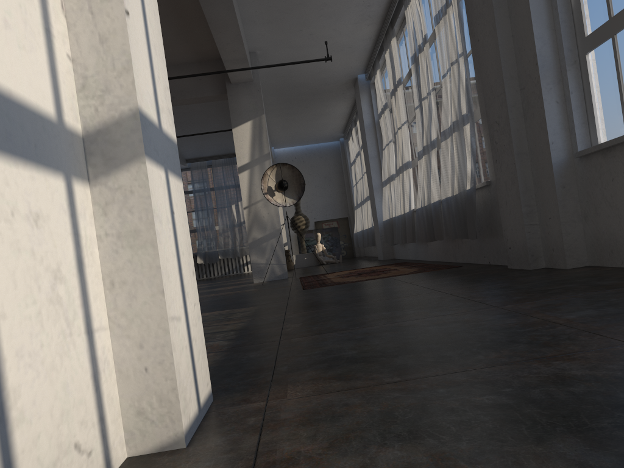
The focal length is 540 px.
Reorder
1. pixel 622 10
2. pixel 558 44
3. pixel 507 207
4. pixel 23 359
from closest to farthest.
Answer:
1. pixel 23 359
2. pixel 622 10
3. pixel 558 44
4. pixel 507 207

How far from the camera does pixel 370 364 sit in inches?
72.5

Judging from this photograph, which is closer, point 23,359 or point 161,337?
point 23,359

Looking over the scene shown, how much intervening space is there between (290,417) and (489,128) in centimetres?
417

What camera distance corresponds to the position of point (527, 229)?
4.49 m

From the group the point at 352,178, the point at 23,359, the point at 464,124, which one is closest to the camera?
the point at 23,359

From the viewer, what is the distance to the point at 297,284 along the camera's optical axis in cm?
706

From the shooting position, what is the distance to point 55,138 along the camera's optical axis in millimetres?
1100

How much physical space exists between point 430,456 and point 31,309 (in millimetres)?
754

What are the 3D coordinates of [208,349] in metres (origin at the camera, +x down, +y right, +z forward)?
(0.52, -0.63, 2.68)

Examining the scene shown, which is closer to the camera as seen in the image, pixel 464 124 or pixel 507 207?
pixel 507 207

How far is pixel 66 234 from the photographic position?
3.57ft

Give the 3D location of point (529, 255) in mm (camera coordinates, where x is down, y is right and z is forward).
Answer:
(77, 1617, 4490)

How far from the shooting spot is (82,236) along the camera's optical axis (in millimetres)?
1167

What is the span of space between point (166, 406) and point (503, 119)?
4101mm

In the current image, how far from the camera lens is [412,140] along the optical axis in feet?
29.4

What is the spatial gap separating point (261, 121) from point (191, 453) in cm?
860

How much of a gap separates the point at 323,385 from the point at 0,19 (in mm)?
1217

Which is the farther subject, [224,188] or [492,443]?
[224,188]

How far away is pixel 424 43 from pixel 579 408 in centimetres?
666

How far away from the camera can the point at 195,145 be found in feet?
52.0

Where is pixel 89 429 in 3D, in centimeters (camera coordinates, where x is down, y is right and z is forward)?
(36, -48, 107)

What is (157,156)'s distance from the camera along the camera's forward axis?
4.53 ft
